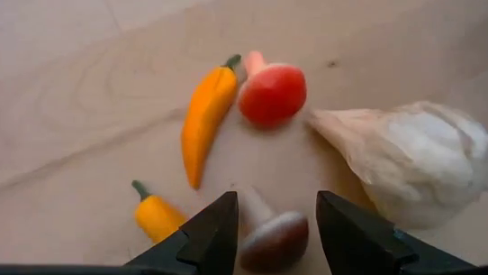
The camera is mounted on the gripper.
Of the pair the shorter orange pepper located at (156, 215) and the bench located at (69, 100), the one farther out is the bench.
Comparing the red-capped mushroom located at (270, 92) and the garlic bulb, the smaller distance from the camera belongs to the garlic bulb.
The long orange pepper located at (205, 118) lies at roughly 12 centimeters from the camera.
